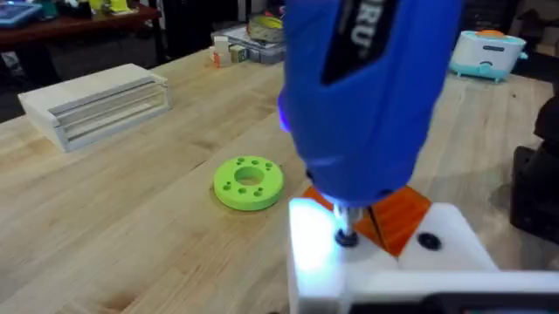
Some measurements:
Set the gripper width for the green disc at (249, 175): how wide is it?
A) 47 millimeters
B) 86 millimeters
B) 86 millimeters

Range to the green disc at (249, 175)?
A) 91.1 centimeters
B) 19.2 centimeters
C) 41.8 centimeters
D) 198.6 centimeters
C) 41.8 centimeters

